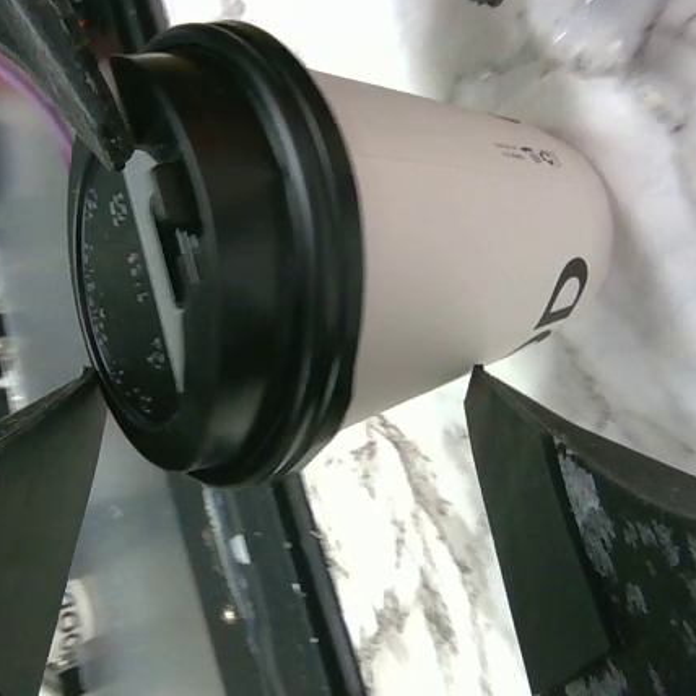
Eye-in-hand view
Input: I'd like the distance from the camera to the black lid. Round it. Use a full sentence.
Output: Looking through the camera, the black lid is about 9 cm away.
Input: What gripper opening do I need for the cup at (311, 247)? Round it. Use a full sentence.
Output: The cup at (311, 247) is approximately 10 cm in width.
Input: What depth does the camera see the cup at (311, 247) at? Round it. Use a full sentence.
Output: The distance between the camera and the cup at (311, 247) comes out to 10 cm.
